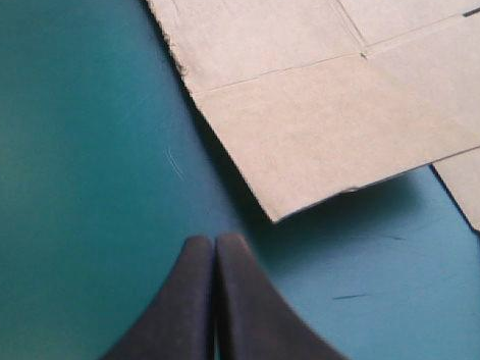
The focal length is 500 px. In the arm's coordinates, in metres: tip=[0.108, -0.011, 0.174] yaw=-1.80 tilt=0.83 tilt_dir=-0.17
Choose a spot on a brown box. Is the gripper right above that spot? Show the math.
Brown box: at (324, 124)
Spot straight below the gripper: (230, 327)
Gap right in the picture: about 0.049 m
Gap up in the picture: about 0.086 m
Picture right, in the arm's axes = (cos(yaw), sin(yaw)) = (cos(-1.80), sin(-1.80)) = (-0.227, -0.974)
Picture up, in the arm's axes = (-sin(yaw), cos(yaw)) = (0.974, -0.227)
Move = gap right * picture right + gap up * picture up = 0.049 * (-0.227, -0.974) + 0.086 * (0.974, -0.227) = (0.073, -0.067) m
Goal = tip + move = (0.108, -0.011) + (0.073, -0.067) = (0.181, -0.078) m
Length of the move = sqrt(0.073^2 + (-0.067)^2) = 0.099 m
Lined up (within 0.02 m)? 0.099 >= 0.02, so no
